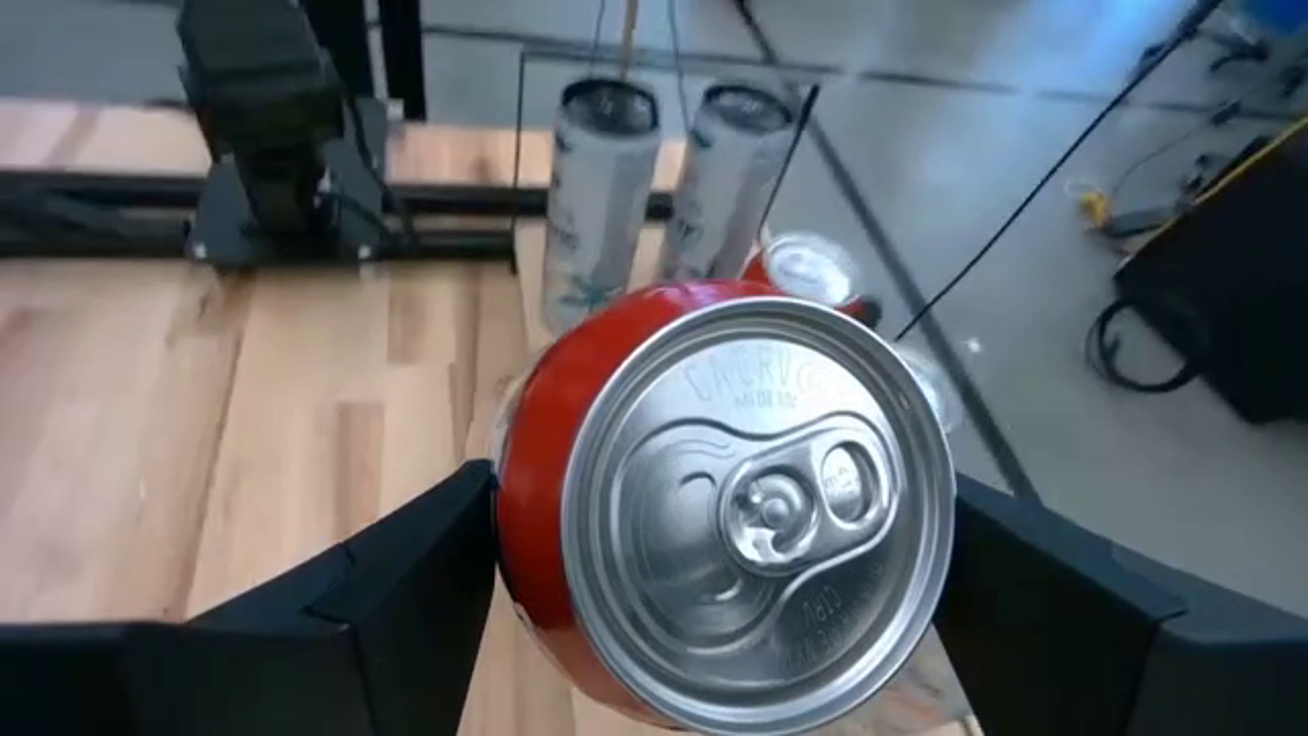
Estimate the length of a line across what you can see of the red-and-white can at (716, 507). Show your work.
True size ≈ 6.1 cm
Endpoints: (497, 507), (951, 507)
Size in pixels = 951 − 497 = 454 px
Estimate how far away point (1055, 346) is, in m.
1.98
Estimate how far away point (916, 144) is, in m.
2.58
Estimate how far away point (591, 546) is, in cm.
7.7
